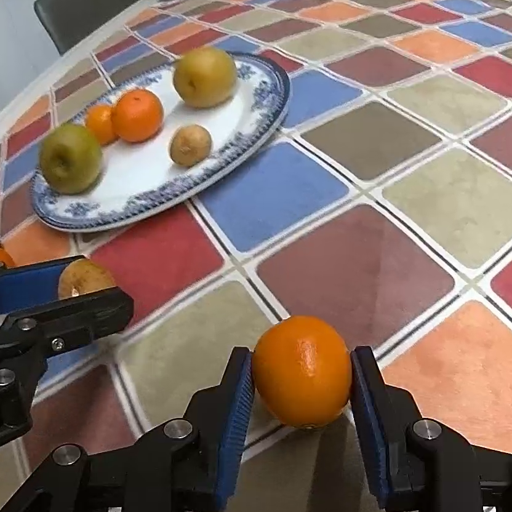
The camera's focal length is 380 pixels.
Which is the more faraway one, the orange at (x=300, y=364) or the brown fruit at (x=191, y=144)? The brown fruit
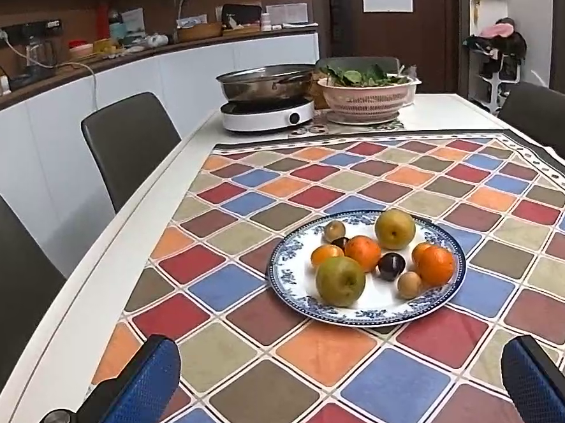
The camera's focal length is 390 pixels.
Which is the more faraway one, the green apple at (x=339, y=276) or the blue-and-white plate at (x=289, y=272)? The blue-and-white plate
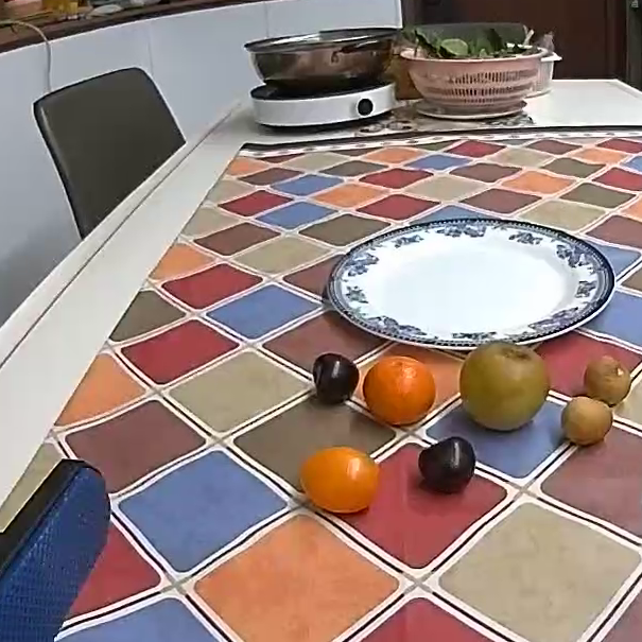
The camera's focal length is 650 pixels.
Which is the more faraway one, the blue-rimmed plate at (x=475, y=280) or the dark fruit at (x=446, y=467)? The blue-rimmed plate
